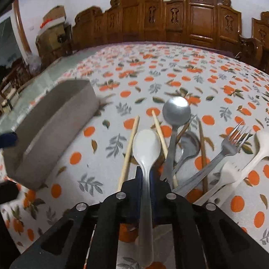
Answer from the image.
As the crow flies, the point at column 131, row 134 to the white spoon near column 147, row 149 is 5.3 centimetres.
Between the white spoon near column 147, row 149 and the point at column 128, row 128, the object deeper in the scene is the point at column 128, row 128.
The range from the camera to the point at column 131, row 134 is 17.6 centimetres.
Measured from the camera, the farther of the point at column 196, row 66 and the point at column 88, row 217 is the point at column 196, row 66.
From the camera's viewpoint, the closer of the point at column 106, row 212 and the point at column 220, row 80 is the point at column 106, row 212.
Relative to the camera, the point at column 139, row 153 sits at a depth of 12.7 centimetres.
